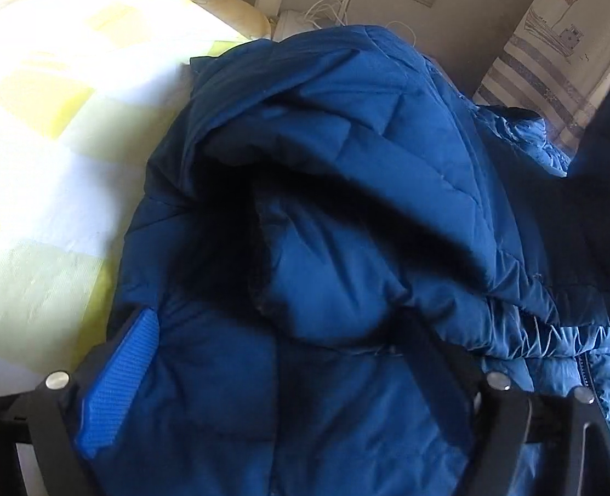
So how far is point 114,138 from the blue puffer jacket at pixel 335,203?
Answer: Around 5.1 in.
